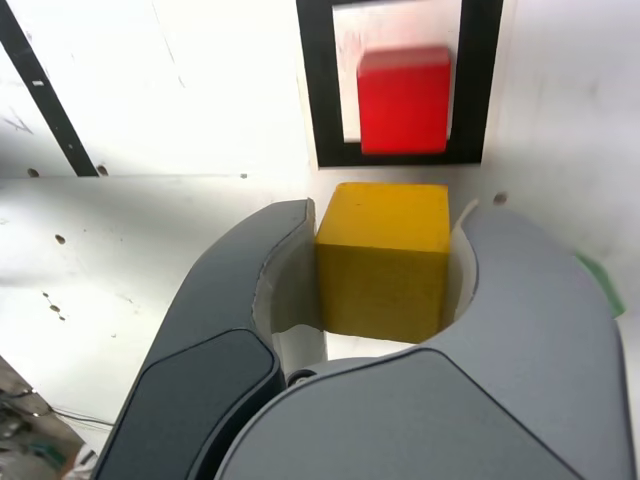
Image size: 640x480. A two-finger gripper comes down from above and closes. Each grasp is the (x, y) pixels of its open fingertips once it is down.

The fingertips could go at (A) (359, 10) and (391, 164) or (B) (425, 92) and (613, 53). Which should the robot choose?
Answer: A

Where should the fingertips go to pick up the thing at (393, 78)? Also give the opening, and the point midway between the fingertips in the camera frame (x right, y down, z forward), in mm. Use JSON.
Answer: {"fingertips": [[344, 97], [468, 86]], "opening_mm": 63, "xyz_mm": [45, -77, 201]}

